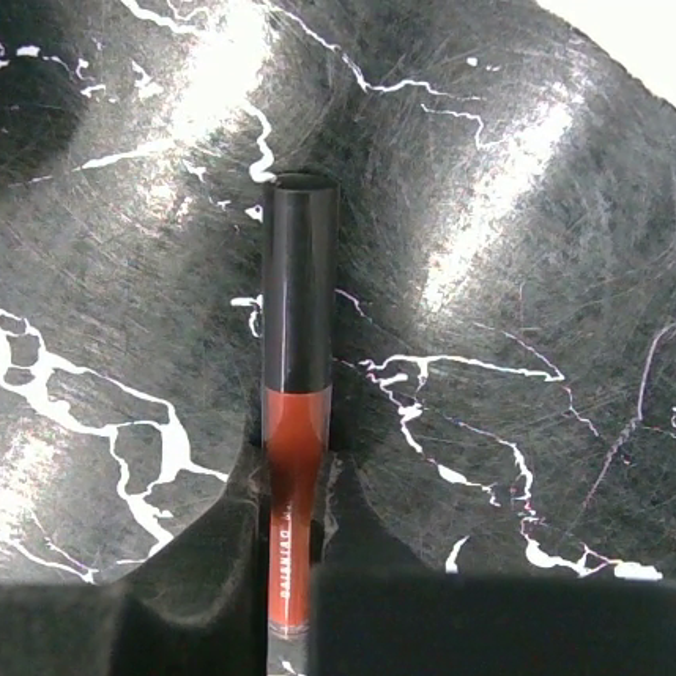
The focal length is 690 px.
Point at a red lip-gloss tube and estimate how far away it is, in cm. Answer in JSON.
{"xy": [300, 205], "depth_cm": 11.9}
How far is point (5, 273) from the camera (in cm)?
13.3
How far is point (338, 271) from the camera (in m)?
0.133
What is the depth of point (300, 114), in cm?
12.0
